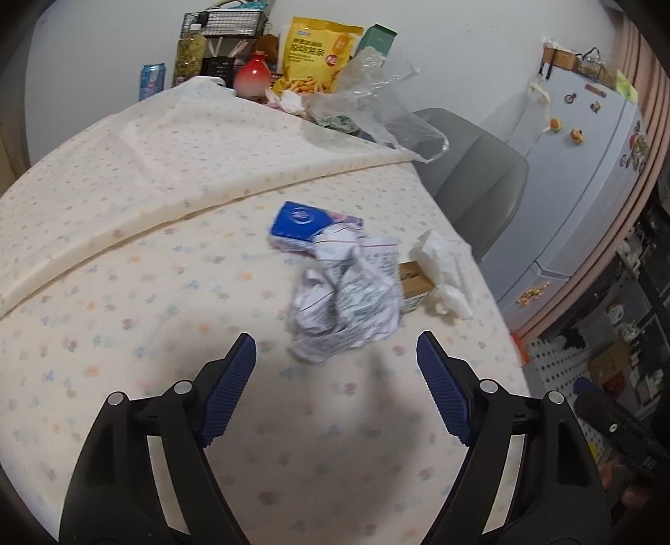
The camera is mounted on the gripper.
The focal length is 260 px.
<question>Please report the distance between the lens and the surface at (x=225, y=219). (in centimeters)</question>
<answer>Around 20.4 cm</answer>
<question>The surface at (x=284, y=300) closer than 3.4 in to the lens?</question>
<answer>No</answer>
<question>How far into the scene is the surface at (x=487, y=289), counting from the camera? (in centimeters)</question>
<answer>Around 25.7 cm</answer>
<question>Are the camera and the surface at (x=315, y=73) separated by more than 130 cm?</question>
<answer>No</answer>
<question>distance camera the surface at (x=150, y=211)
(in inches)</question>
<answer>Around 6.3 in</answer>
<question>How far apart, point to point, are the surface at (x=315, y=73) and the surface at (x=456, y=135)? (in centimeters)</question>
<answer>Around 44.7 cm</answer>
